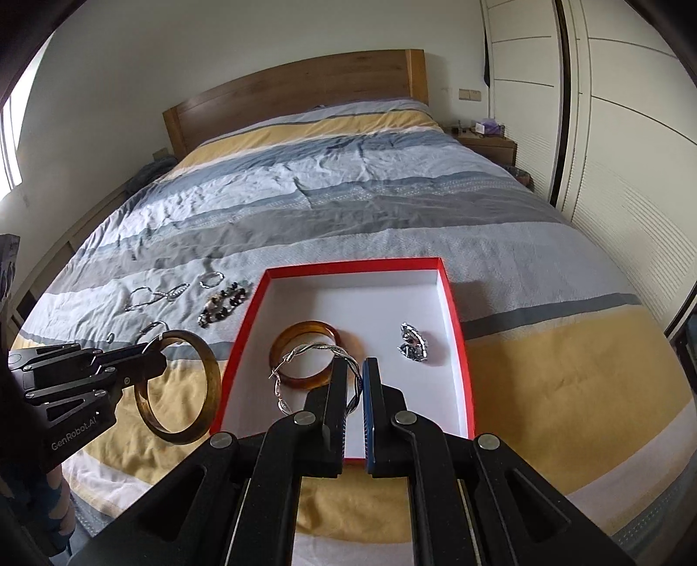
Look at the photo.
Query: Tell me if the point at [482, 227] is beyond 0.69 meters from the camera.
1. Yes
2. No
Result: 2.
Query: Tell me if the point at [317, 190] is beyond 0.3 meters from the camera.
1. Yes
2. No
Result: 1.
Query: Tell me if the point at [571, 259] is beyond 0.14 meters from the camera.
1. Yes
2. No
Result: 1.
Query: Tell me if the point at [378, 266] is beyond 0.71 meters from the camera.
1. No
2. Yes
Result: 1.
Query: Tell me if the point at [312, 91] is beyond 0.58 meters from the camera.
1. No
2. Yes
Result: 2.
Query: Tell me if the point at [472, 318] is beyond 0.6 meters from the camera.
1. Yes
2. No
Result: 2.
